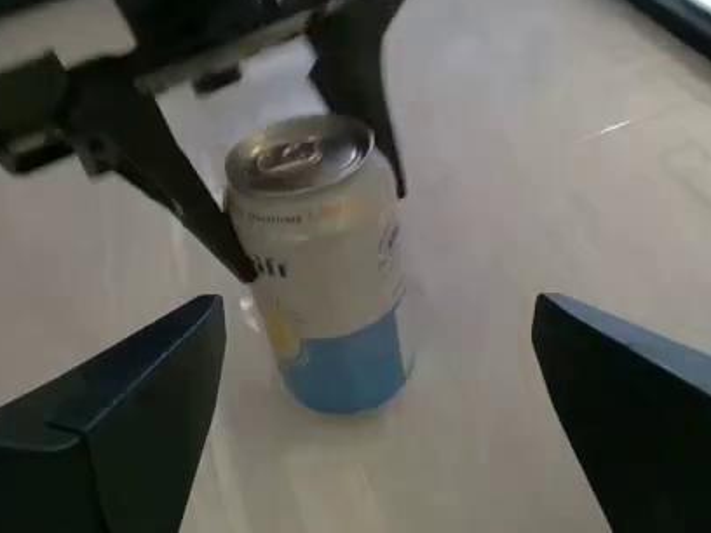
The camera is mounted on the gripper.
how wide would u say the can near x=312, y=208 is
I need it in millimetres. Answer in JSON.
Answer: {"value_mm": 53}
